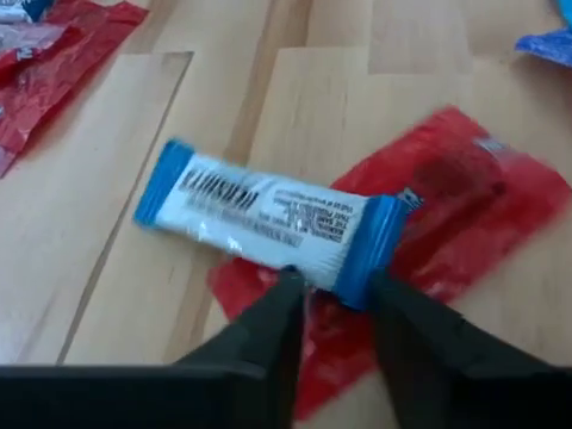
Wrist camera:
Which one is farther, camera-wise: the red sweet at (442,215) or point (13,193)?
point (13,193)
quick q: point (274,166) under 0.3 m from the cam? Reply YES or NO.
YES
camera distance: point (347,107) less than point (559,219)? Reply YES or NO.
NO
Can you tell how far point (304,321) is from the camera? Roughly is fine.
0.10 m
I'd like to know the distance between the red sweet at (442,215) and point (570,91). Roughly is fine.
0.08 m
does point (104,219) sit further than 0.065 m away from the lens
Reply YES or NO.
YES
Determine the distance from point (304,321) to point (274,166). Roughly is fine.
0.07 m
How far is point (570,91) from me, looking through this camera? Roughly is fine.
0.14 m
